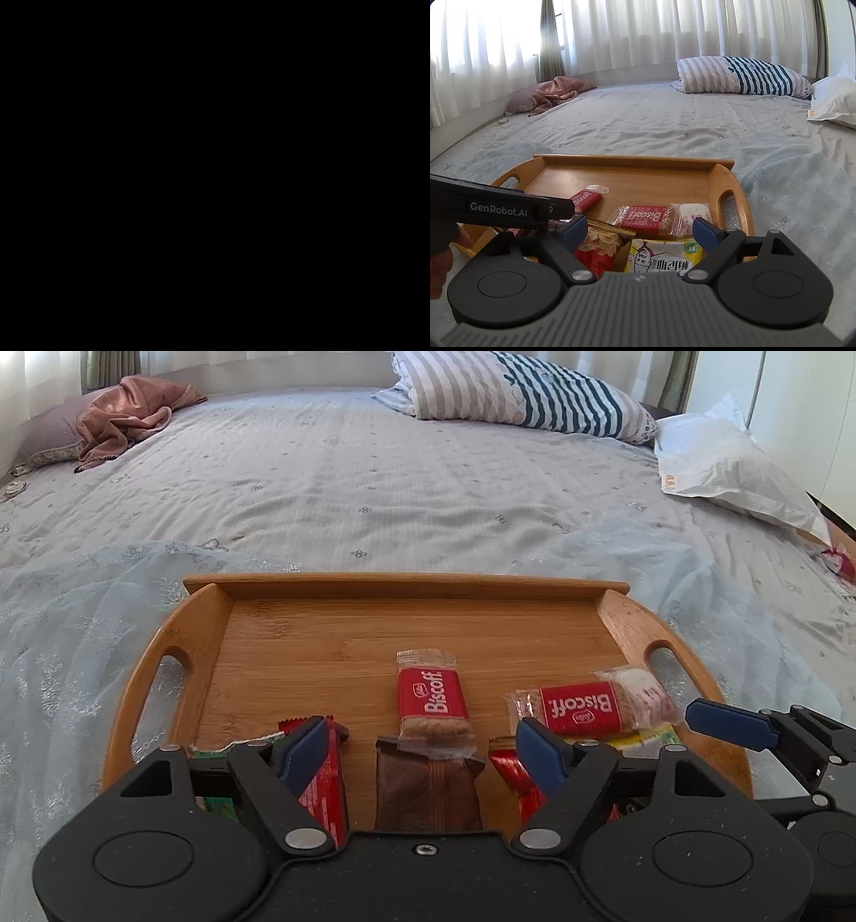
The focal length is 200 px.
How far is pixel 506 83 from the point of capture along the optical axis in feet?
3.425

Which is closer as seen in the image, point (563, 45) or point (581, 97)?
point (581, 97)

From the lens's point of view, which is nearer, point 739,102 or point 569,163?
point 569,163

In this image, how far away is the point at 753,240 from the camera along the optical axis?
0.268 ft

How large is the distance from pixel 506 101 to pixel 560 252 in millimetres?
1501

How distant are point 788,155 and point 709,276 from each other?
349mm

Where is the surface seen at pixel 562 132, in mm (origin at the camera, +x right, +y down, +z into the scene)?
(-238, -113, 562)

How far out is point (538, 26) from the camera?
118.7 cm

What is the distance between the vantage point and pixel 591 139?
0.468m

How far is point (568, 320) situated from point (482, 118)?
1.404m

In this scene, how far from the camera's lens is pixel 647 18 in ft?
3.943

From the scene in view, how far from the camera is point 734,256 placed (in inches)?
2.76

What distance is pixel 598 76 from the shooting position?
1.530 metres

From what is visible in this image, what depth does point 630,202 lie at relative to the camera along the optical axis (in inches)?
9.99

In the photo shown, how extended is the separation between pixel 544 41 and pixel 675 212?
67.69 inches

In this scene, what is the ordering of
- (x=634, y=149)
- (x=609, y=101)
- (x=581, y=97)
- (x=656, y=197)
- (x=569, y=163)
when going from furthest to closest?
(x=581, y=97) → (x=609, y=101) → (x=634, y=149) → (x=569, y=163) → (x=656, y=197)

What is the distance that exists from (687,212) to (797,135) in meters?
0.475

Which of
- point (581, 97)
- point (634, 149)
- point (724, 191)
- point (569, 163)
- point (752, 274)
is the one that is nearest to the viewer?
point (752, 274)

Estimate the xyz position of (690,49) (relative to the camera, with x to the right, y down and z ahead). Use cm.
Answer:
(37.2, -90.5, 126.3)

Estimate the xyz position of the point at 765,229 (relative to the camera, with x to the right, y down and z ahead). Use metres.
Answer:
(0.141, 0.066, 0.185)

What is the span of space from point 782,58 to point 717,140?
140.4cm

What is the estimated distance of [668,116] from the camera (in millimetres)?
593

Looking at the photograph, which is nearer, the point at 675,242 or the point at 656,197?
the point at 675,242
